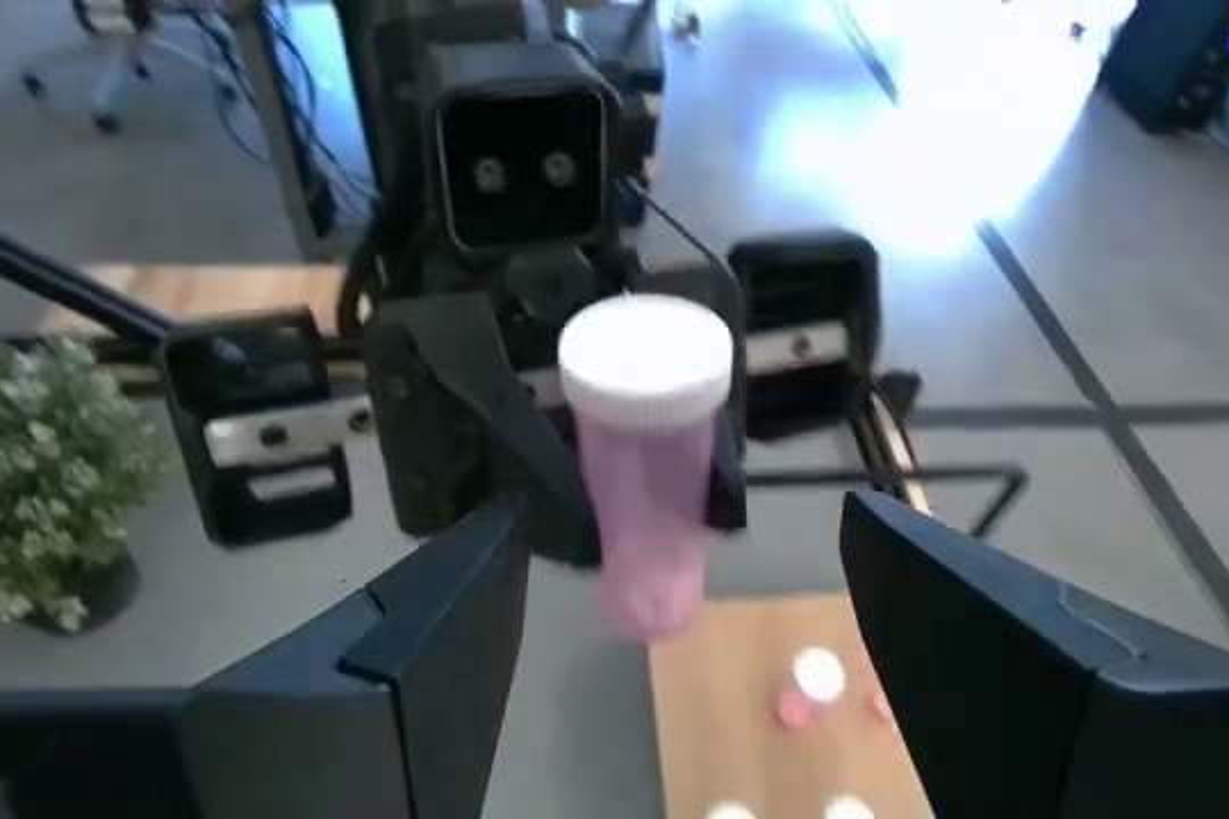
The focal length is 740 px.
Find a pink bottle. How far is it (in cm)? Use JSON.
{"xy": [645, 351], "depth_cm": 12.1}
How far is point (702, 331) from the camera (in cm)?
12.7
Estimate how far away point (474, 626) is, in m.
0.08
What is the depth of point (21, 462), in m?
0.37
